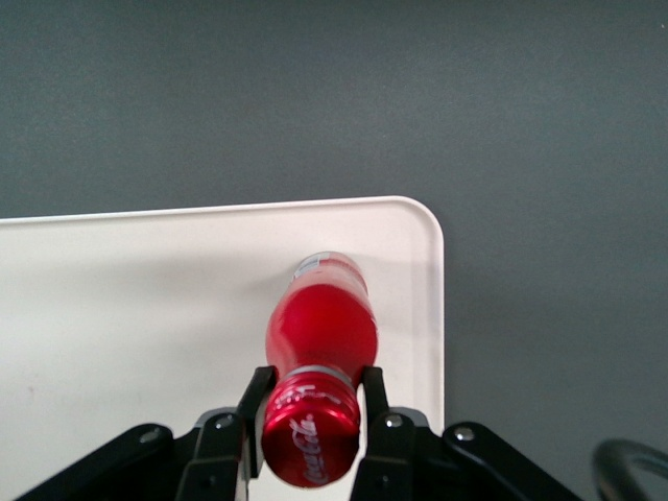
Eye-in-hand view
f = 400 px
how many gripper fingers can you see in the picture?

two

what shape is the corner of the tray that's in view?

the corner of the tray is rounded.

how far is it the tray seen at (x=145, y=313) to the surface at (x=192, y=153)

around 12.0 cm

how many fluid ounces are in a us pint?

there are 16 us fluid ounces in a us pint.

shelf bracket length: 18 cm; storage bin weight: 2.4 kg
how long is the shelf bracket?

the shelf bracket is 18 cm long.

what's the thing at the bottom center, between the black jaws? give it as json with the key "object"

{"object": "red coca-cola bottle"}

